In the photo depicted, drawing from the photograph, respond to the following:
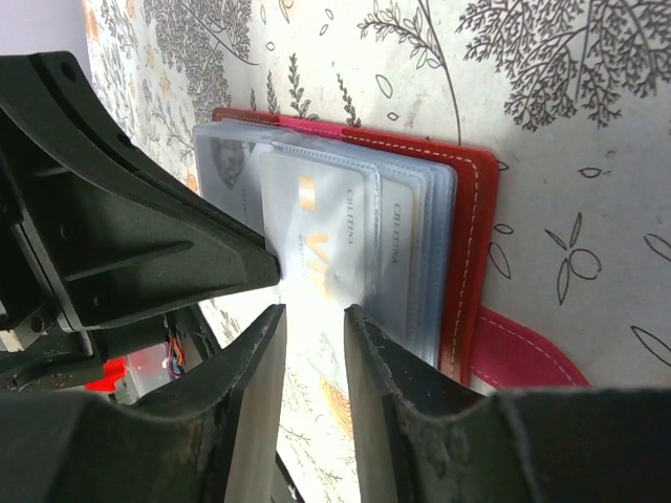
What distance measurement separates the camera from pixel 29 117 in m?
0.142

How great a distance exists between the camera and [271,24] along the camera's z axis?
0.173 m

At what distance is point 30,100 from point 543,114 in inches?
6.07

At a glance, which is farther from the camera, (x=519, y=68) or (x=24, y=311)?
(x=24, y=311)

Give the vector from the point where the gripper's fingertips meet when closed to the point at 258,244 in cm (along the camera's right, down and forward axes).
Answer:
(-2.4, -2.3, 3.2)

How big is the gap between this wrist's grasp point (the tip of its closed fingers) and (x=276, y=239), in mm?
40

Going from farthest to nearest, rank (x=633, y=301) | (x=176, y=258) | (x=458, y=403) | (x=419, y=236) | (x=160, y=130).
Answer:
(x=160, y=130) → (x=176, y=258) → (x=419, y=236) → (x=633, y=301) → (x=458, y=403)

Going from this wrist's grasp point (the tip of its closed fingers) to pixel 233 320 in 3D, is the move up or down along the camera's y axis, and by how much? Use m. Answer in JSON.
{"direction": "down", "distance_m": 0.025}

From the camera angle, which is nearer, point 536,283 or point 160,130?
point 536,283

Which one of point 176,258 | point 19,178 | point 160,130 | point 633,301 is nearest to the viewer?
point 633,301

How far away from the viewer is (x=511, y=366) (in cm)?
11.8

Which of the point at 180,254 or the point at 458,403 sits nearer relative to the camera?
the point at 458,403

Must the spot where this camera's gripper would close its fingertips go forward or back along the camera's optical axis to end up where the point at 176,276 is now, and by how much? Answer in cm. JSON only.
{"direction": "forward", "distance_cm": 2.9}

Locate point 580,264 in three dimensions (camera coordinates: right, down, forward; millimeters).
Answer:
(52, 3, 99)

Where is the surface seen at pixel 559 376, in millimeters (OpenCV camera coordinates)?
(53, 30, 108)

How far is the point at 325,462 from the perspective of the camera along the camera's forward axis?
231mm

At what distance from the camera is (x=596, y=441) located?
0.031 metres

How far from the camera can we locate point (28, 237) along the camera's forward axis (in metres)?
0.155

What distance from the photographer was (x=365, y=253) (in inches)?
5.48

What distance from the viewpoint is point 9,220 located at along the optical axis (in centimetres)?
14.9

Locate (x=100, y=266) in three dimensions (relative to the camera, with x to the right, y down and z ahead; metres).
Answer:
(-0.088, 0.006, 0.165)

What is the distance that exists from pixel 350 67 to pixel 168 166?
0.735 ft

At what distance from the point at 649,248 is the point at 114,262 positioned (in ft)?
0.532

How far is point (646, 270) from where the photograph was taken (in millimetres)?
89

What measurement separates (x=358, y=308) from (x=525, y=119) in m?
0.067

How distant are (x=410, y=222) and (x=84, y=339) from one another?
1.027 feet

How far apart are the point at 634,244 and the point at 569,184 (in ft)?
0.056
